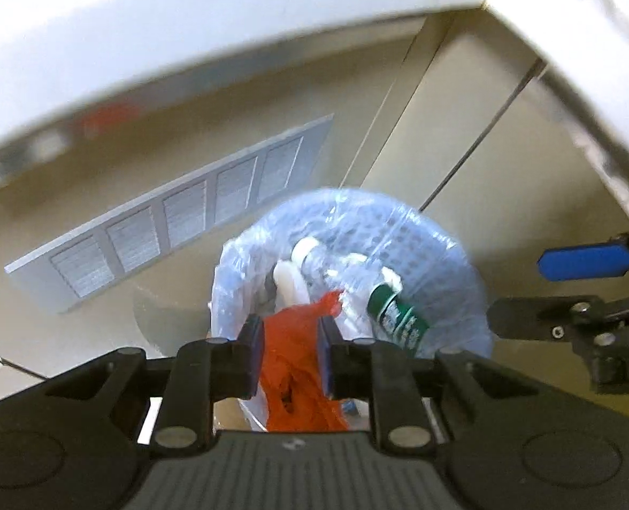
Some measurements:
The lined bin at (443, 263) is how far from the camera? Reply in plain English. The camera sees the lined bin at (443, 263) at a depth of 37.3 centimetres.
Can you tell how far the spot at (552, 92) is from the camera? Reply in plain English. The spot at (552, 92) lies at roughly 21.7 centimetres from the camera.
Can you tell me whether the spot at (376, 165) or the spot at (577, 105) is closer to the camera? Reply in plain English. Of the spot at (376, 165) and the spot at (577, 105), the camera is closer to the spot at (577, 105).
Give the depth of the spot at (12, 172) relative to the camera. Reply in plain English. Judging by eye, the spot at (12, 172) is 11.8 centimetres from the camera.
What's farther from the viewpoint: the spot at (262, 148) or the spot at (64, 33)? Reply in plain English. Comparing the spot at (262, 148) with the spot at (64, 33), the object at greater depth is the spot at (262, 148).
